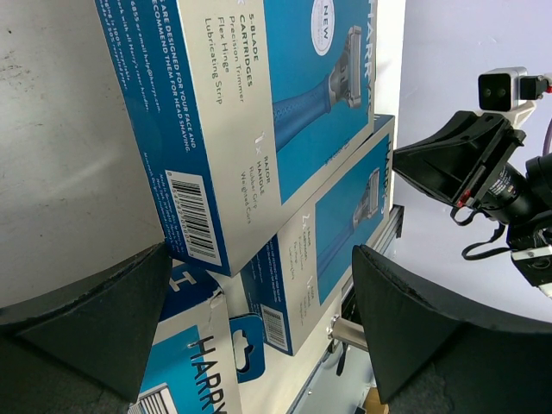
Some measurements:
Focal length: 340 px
Aligning the TCP with the blue-and-white box at (191, 377) requires a shift to the left.
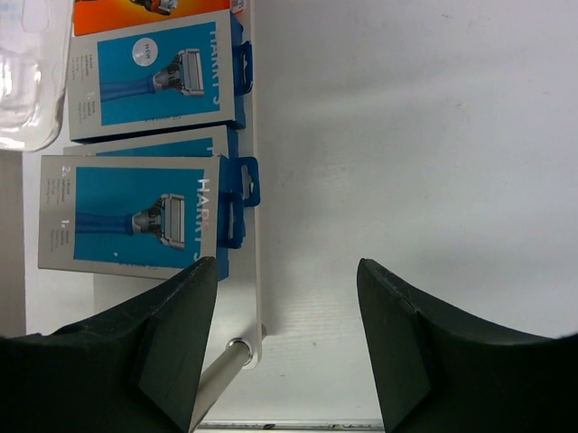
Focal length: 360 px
Aligning the TCP with the blue-and-white box at (179, 72) requires a shift to the left.
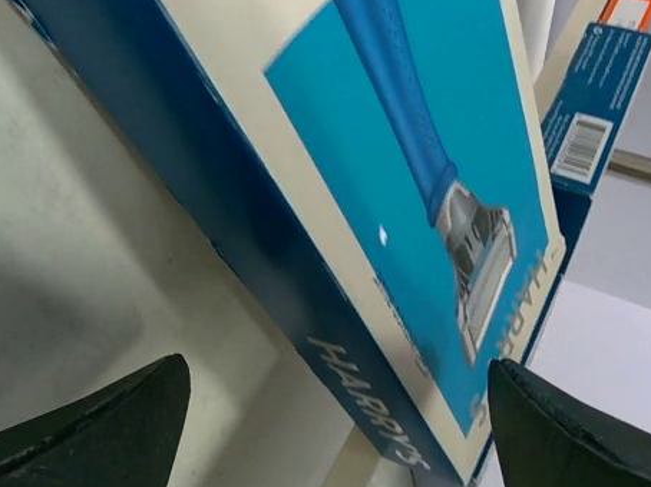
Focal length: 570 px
Aligning the TCP with the orange box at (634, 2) requires a shift to the right.
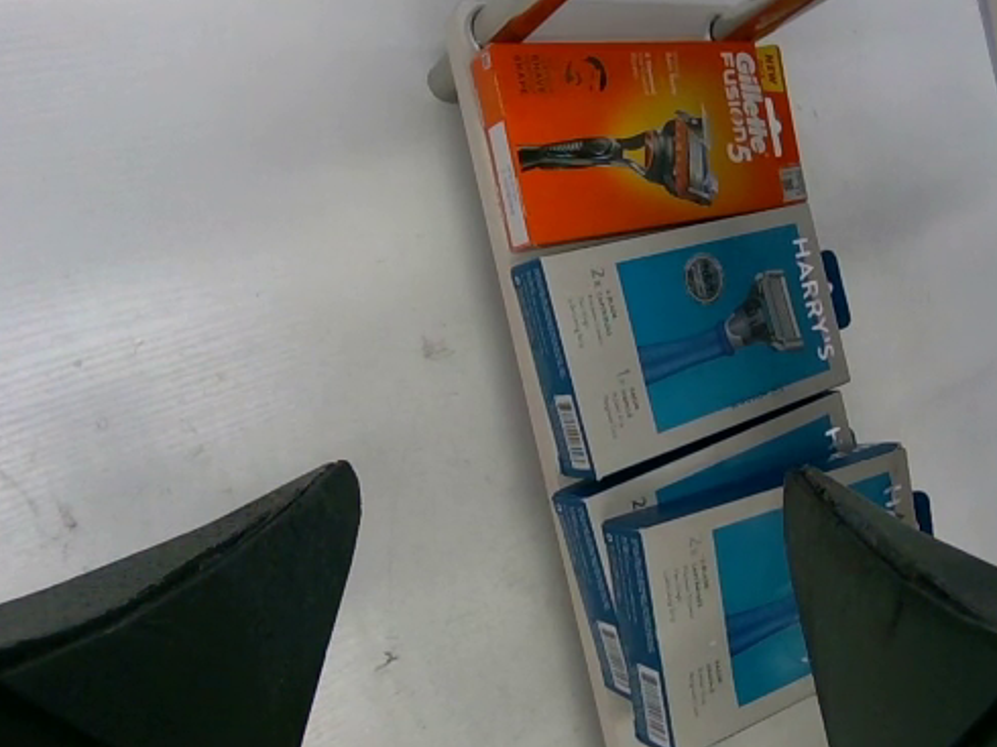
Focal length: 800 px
Aligning the TCP with the light blue-and-white cardboard razor box at (810, 434) requires a shift to the right.
